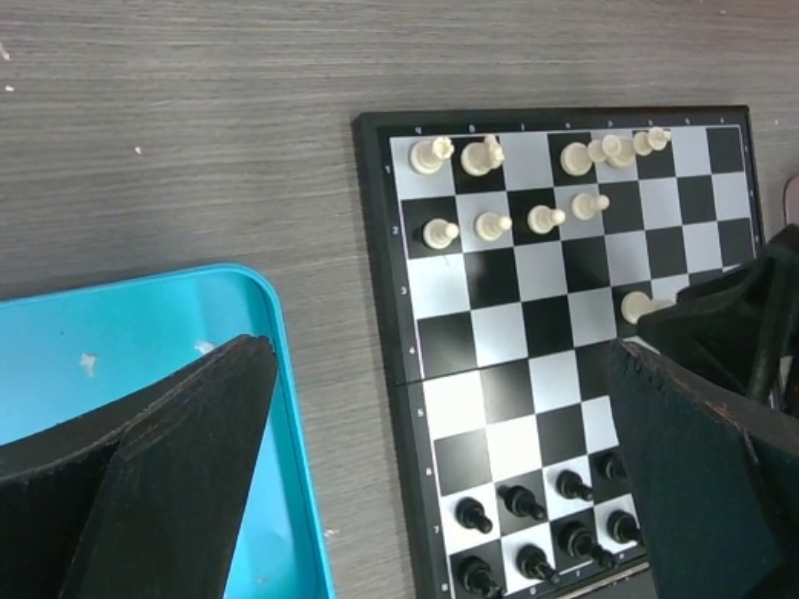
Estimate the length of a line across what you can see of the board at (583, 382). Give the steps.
Real span ≈ 28.4 cm
Edges: (549, 111), (608, 582)
Span in the image = √((608 - 549)² + (582 - 111)²) = 475 px
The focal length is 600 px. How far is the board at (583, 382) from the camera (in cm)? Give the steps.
Distance = focal length × real span / span in the image = 600 × 28.4 / 475 = 35.9 cm
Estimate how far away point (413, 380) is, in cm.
31.6
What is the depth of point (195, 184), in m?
0.29
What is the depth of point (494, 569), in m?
0.33
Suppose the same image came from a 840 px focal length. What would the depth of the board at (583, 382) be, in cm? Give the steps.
Distance = focal length × real span / span in the image = 840 × 28.4 / 475 = 50.2 cm
